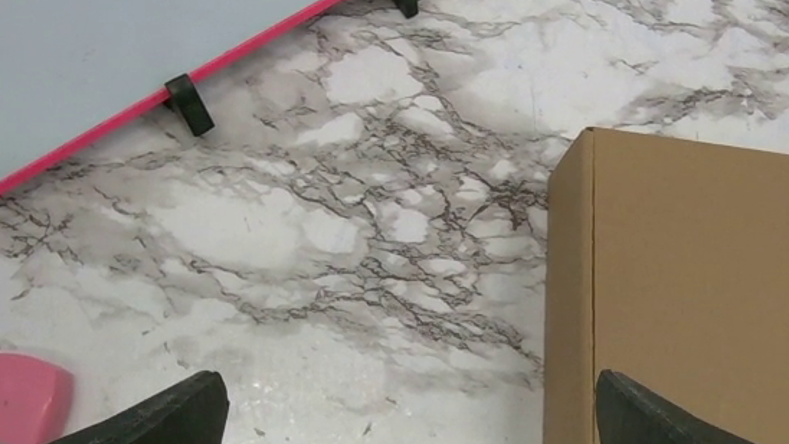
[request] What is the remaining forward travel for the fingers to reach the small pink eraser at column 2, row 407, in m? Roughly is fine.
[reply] 0.07 m or so.
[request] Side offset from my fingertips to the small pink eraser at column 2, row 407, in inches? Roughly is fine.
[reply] Should be 8 in to the left.
